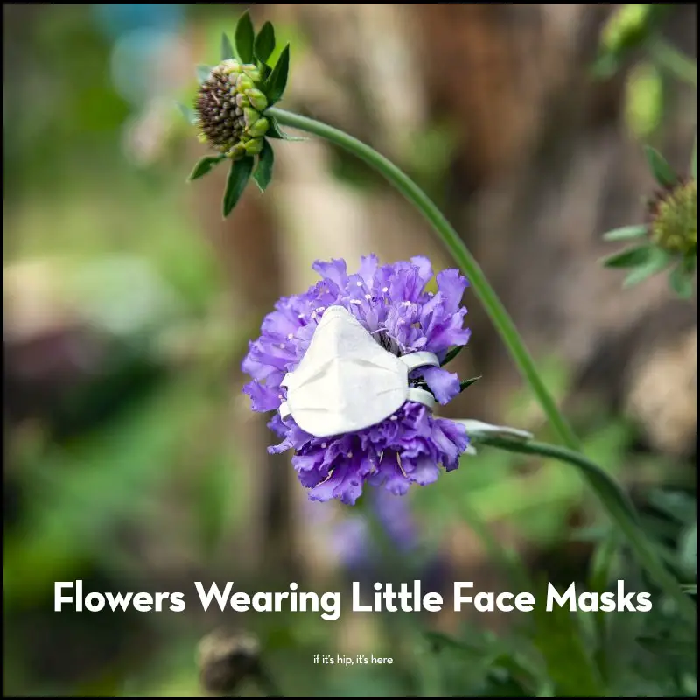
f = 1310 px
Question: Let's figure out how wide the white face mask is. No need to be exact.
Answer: 3 cm

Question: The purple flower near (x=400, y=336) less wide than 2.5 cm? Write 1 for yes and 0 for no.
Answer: 0

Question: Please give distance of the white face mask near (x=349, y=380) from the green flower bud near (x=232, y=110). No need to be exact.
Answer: 6 cm

